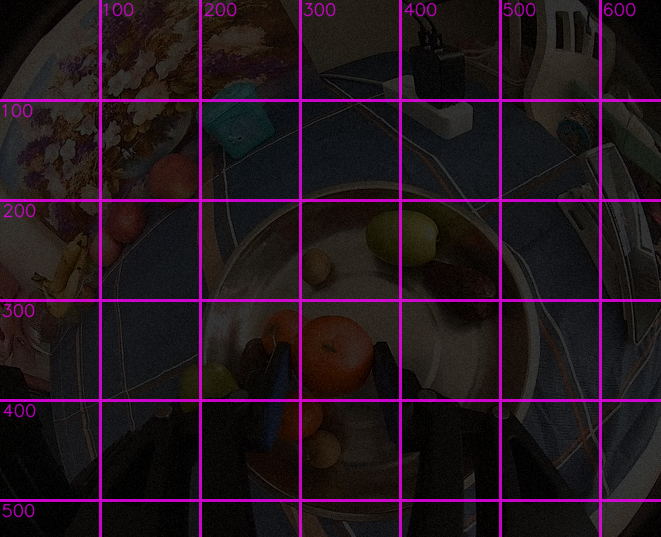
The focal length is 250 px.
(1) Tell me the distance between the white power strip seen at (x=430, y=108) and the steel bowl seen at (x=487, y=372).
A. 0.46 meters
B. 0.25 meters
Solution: B.
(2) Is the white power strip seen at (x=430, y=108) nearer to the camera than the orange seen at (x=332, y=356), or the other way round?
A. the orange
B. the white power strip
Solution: A.
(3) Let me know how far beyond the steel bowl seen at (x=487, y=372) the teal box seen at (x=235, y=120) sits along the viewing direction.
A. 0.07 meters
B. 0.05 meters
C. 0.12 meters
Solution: C.
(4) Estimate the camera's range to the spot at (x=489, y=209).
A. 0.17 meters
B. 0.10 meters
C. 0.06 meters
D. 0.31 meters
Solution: A.
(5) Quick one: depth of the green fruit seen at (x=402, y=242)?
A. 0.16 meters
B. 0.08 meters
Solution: A.
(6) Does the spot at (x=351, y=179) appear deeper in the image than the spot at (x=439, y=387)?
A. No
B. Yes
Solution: B.
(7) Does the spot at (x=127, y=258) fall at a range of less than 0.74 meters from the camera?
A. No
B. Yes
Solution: B.
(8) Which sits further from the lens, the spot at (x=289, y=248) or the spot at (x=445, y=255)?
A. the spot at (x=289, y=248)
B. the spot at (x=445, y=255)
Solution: A.
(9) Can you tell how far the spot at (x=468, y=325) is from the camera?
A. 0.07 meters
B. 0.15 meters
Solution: B.
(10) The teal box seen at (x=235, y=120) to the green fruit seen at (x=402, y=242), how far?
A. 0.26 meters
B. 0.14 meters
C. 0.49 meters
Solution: A.
